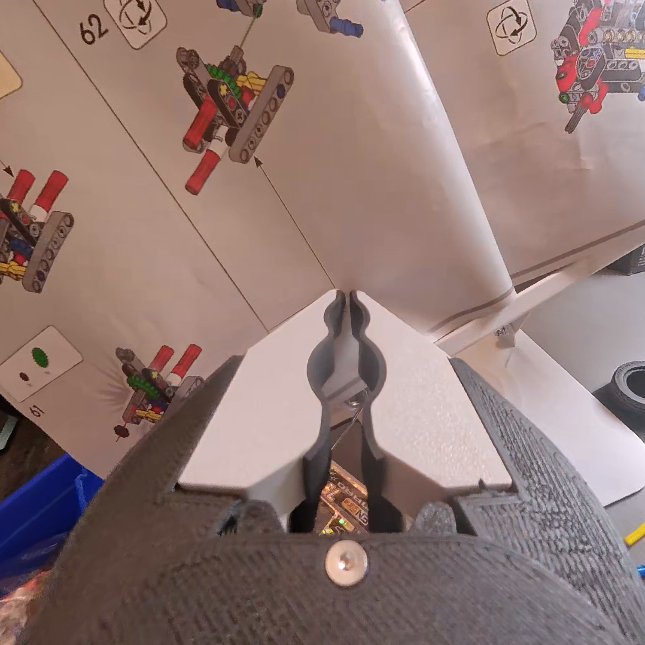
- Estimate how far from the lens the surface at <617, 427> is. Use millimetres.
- 242 millimetres.
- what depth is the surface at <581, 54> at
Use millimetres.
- 132 millimetres.
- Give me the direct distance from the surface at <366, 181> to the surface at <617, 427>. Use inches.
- 10.6 inches.
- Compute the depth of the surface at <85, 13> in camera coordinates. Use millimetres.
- 117 millimetres.
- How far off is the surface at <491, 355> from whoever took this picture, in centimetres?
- 32.1 centimetres.
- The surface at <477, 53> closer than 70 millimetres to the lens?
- Nope.
